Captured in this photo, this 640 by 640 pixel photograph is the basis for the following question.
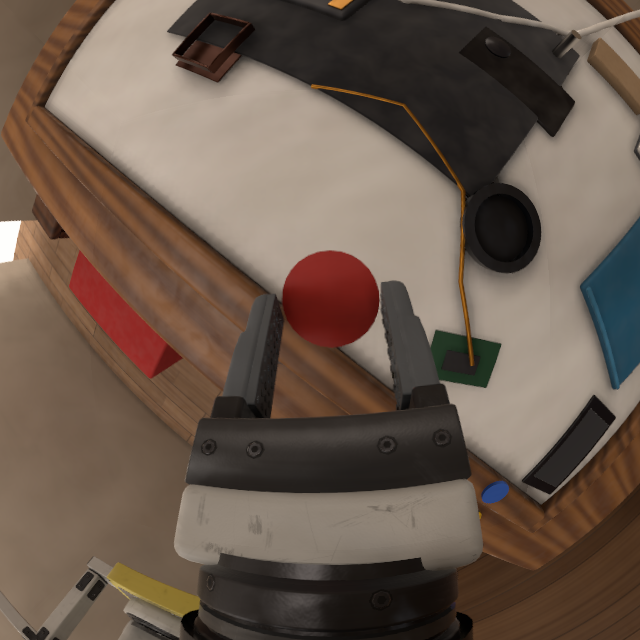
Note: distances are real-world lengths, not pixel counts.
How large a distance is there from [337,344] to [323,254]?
41 millimetres

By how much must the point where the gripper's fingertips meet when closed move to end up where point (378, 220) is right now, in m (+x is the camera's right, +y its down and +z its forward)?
(0.059, -0.099, 0.169)

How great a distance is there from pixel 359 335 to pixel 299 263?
0.138 ft

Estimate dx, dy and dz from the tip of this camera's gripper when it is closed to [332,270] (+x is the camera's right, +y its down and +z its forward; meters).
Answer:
(0.001, -0.013, -0.004)

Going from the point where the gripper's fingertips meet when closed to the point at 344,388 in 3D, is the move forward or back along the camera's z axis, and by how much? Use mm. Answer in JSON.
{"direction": "forward", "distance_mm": 195}

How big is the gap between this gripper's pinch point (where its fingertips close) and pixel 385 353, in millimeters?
220

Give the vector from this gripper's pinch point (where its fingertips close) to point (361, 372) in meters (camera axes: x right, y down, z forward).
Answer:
(0.043, 0.068, 0.199)

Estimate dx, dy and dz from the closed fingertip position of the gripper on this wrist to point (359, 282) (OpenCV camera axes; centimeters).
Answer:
(1.3, -0.8, -0.4)

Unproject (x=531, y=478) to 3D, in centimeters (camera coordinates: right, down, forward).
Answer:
(34.0, 25.5, 33.7)

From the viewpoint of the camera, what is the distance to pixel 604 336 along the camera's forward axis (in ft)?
0.858

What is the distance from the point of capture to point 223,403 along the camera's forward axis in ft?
0.280

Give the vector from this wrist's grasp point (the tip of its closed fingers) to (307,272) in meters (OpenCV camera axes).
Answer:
(-0.010, -0.013, -0.002)

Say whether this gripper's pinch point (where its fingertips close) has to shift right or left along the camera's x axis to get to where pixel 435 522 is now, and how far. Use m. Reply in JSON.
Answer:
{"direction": "right", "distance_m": 0.019}

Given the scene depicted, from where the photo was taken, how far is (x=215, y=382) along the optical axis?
392 millimetres

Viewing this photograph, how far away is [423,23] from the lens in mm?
215

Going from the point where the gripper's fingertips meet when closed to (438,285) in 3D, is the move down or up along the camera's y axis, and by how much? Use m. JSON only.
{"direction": "up", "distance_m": 0.030}

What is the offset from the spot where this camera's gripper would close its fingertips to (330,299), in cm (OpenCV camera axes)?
(0.0, -0.1, -0.1)

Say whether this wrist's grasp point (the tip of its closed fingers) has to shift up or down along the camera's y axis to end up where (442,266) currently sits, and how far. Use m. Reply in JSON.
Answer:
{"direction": "up", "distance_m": 0.050}

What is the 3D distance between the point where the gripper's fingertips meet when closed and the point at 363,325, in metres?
0.018

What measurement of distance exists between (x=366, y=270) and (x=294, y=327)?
4.2cm
